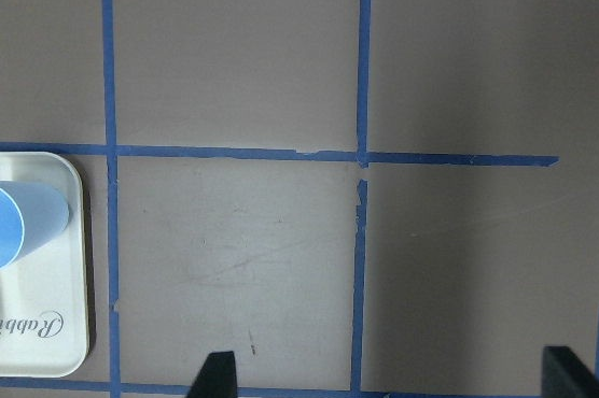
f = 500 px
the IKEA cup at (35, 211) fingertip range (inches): 15.0
